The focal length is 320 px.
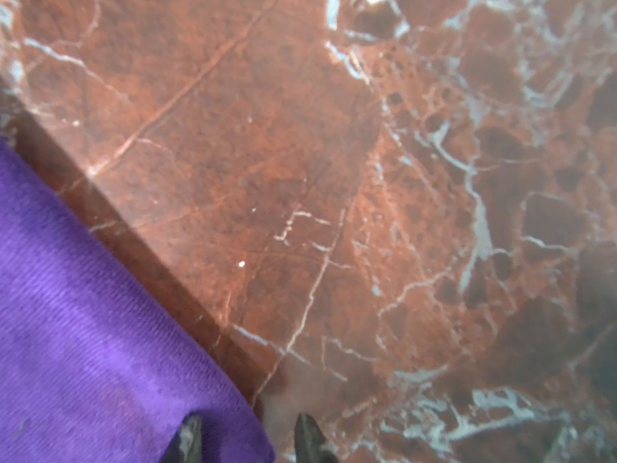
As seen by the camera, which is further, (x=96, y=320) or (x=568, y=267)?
(x=568, y=267)

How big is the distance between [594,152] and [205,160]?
0.411 ft

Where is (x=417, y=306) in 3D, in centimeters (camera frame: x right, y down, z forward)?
(3.5, 2.4, 11.6)

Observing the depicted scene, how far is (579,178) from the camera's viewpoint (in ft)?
0.411

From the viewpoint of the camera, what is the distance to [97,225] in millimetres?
79

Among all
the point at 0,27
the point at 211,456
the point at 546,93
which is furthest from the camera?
the point at 546,93

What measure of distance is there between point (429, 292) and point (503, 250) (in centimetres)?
2.8

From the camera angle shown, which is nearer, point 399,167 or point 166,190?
point 166,190

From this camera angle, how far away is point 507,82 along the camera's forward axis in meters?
0.111

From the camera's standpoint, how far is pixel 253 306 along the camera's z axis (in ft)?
0.320

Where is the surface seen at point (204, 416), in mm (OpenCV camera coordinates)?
(-31, 52, 90)

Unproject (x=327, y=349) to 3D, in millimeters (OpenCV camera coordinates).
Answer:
(5, 37, 108)

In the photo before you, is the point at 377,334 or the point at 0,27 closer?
the point at 0,27

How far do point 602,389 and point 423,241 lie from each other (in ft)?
0.328

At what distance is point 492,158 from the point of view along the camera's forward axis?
0.114m

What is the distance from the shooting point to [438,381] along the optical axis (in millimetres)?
123

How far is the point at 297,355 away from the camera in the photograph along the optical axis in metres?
0.105

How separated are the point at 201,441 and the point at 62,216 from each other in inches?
2.82

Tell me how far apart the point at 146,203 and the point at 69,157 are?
2.3 centimetres

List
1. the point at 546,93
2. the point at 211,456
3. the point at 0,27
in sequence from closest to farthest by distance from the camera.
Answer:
1. the point at 0,27
2. the point at 211,456
3. the point at 546,93

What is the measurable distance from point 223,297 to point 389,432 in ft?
0.259

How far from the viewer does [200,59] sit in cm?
8.2

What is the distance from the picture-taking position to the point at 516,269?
12.5cm
